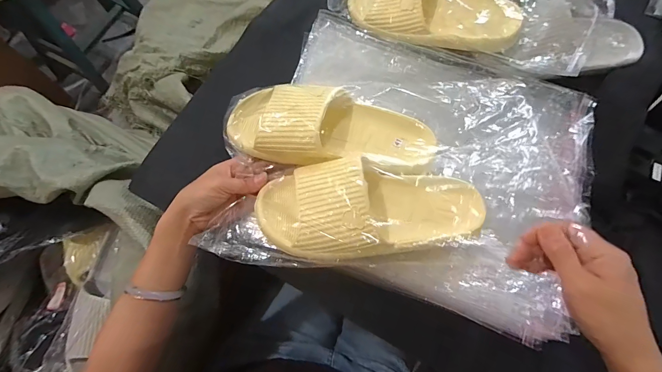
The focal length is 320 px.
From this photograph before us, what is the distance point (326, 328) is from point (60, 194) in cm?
50.2

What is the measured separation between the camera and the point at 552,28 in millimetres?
468

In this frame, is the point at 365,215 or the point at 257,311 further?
the point at 257,311

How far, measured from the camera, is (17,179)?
0.45 metres

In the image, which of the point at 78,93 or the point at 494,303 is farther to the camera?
the point at 78,93

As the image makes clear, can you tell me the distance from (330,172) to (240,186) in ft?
0.36

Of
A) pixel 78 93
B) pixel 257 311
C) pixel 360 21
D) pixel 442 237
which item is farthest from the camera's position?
pixel 78 93

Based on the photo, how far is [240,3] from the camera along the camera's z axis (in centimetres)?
84.4

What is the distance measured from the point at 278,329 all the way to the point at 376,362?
18.8 cm

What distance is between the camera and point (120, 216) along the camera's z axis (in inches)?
16.85

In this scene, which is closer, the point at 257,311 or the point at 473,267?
the point at 473,267

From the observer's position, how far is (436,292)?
36.7 cm

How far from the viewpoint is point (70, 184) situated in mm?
458

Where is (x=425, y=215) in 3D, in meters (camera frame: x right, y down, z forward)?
(0.110, 0.034, 0.378)

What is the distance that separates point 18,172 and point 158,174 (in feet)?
0.61

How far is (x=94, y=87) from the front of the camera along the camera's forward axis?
1.40m

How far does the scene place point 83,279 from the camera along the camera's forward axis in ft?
1.70

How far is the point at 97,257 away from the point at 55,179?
0.15 m

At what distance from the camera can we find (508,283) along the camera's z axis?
36.2cm

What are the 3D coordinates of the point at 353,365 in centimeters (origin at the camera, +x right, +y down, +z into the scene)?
(3.9, 31.8, 57.3)

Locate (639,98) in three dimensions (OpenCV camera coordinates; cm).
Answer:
(43.2, -12.3, 45.3)

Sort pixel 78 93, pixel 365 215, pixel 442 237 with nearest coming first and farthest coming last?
pixel 365 215 → pixel 442 237 → pixel 78 93

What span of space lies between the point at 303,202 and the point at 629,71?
1.748 feet
